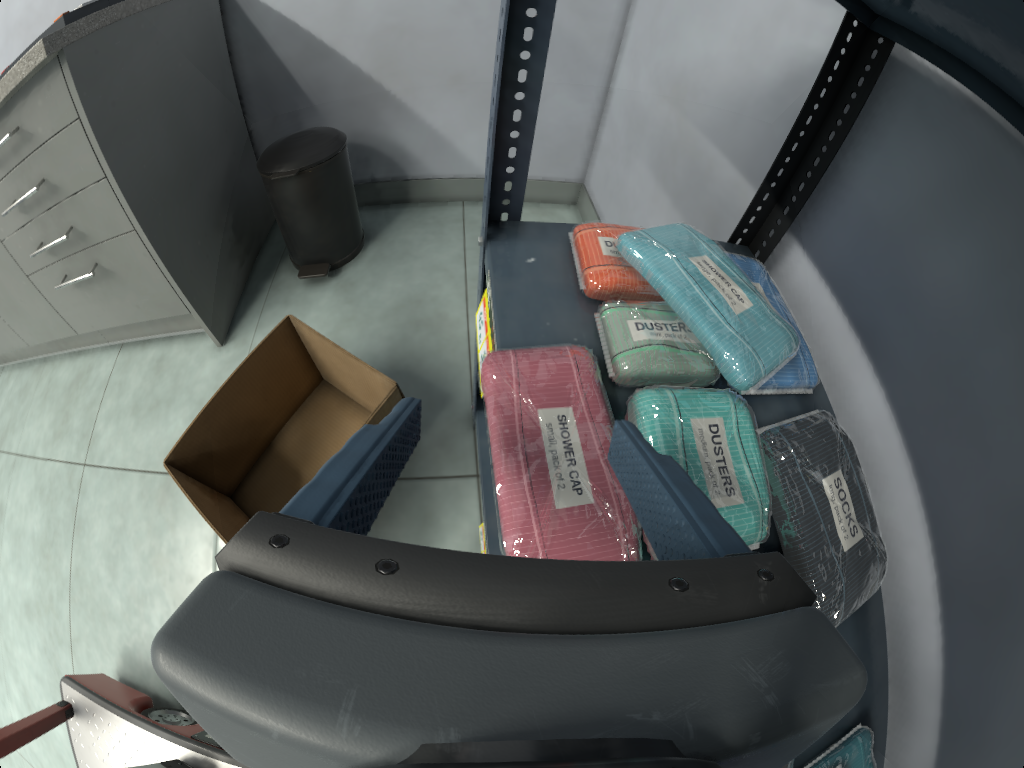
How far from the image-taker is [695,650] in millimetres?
49

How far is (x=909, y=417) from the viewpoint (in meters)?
0.253

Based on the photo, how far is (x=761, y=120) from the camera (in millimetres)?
406

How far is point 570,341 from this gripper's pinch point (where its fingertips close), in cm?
15.0

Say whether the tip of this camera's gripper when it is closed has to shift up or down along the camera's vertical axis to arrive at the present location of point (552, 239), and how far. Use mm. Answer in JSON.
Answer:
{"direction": "up", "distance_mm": 184}

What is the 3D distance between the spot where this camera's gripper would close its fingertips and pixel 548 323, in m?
0.159

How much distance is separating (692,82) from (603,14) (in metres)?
0.447

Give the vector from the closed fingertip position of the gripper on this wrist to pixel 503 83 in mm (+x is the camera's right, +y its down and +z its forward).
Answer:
(-10, -290, 61)

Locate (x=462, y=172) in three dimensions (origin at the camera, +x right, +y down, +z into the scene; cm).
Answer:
(-16.4, -70.2, 114.0)

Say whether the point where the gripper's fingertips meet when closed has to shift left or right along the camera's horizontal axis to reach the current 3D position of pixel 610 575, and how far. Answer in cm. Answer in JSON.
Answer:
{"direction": "right", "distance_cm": 1.7}

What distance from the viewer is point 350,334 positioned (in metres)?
0.915

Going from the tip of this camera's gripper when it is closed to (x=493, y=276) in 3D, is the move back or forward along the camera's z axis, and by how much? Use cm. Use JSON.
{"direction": "forward", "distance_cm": 15.7}

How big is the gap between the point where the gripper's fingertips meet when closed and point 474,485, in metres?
0.593

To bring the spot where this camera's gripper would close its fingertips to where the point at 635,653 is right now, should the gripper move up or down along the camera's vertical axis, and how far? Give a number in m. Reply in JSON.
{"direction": "down", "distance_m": 0.018}

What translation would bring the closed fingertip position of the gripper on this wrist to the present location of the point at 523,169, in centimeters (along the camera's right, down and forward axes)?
(0.9, -24.5, 14.7)

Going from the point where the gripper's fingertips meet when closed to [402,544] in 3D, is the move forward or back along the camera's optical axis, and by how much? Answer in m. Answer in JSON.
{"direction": "back", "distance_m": 0.134}

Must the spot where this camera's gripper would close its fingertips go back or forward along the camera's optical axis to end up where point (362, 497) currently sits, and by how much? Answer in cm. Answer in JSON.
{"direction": "back", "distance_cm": 9.2}

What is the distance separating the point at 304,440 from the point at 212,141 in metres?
0.844

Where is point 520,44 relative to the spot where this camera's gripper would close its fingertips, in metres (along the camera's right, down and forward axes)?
(0.004, -0.310, 0.028)

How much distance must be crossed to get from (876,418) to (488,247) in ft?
1.594
